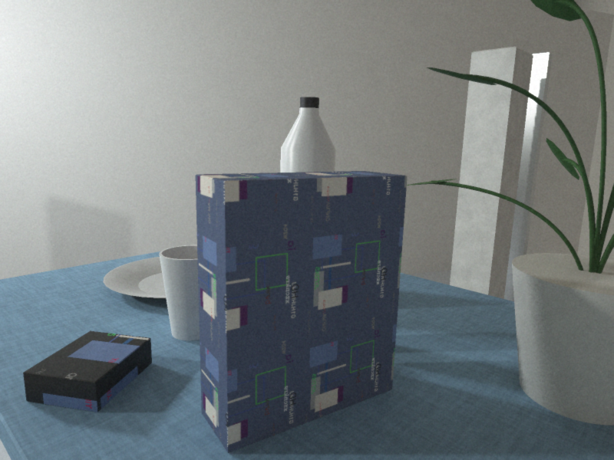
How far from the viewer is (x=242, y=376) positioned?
34.1cm

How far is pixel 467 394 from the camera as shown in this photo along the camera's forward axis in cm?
43.8

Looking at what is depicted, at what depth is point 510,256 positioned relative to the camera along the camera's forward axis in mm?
2064

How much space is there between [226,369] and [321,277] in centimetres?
10.4

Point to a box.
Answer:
(295, 296)

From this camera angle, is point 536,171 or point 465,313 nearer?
point 465,313

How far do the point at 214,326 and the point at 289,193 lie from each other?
0.399 ft

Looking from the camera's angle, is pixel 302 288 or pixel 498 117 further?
pixel 498 117

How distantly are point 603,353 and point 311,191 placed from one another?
0.28 m

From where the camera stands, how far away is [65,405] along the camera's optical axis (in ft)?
1.31

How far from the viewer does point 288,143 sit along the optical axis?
26.42 inches

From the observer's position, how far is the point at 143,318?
23.67 inches

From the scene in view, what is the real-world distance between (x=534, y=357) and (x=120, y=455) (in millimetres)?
375

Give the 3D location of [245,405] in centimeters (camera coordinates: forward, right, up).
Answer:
(34.7, -4.9, -13.9)

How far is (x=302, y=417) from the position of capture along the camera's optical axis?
0.38 meters

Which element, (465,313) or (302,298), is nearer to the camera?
(302,298)

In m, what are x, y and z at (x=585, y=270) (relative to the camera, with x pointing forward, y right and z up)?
(0.424, 0.270, -0.039)

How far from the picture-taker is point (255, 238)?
0.33 metres
